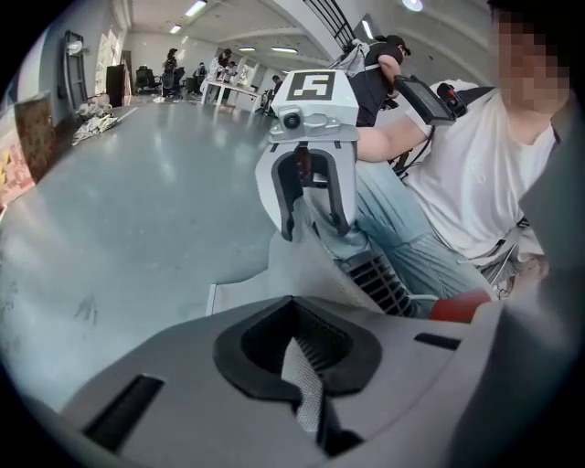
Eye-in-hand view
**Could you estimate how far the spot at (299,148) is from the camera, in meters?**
0.136 meters

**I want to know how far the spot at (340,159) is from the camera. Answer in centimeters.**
11.8 centimeters

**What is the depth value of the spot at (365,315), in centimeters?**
6.6 centimeters

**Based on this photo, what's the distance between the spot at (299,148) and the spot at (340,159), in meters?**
0.047 meters

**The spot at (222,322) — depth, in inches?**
2.6 inches

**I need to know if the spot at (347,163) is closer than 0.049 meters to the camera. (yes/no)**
no

